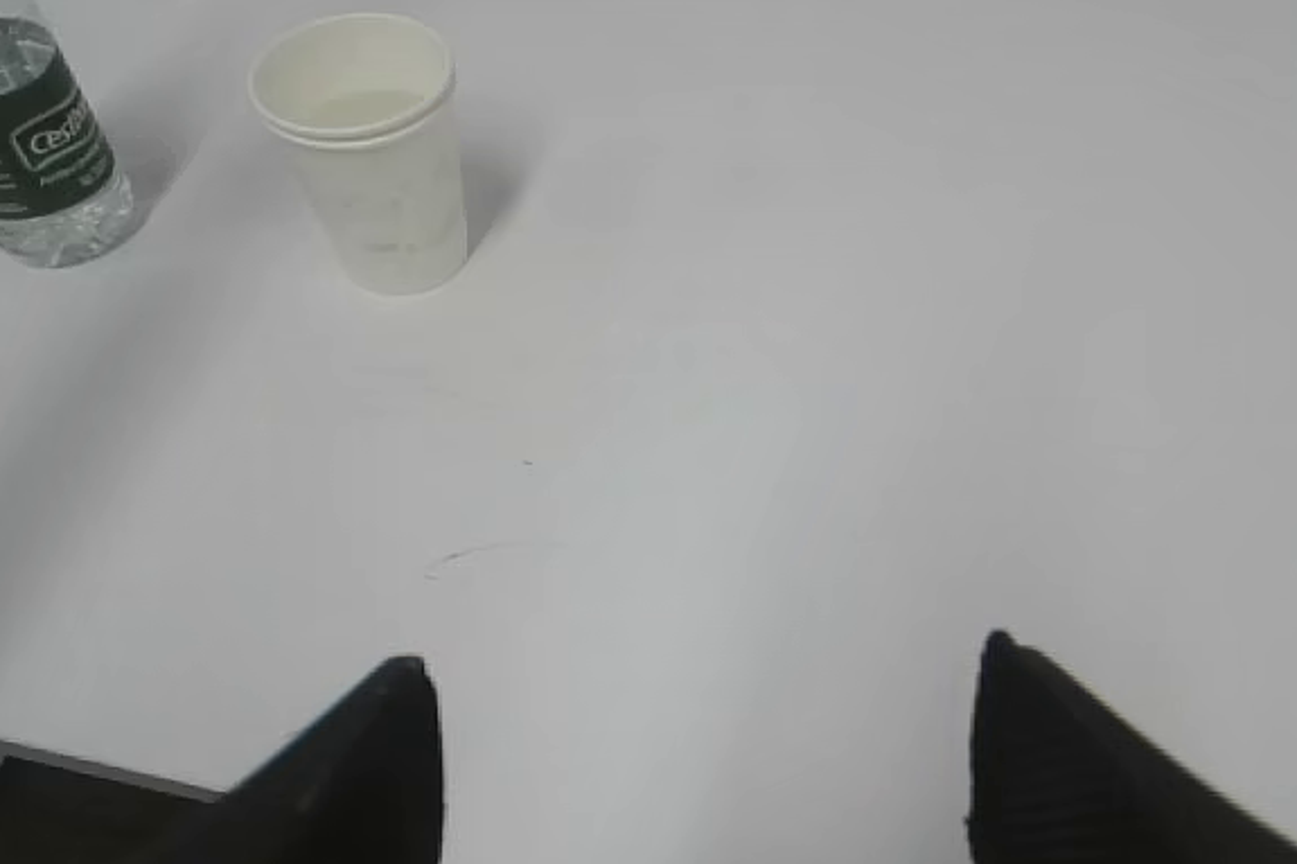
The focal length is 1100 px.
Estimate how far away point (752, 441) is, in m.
0.43
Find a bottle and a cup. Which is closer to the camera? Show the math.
Bottle: pixel (50, 150), depth ~ 42.6 cm
Cup: pixel (373, 150), depth ~ 37.4 cm
Comparison: 37.4 < 42.6
Answer: cup
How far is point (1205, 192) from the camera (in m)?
0.51
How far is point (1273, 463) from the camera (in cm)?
42.2
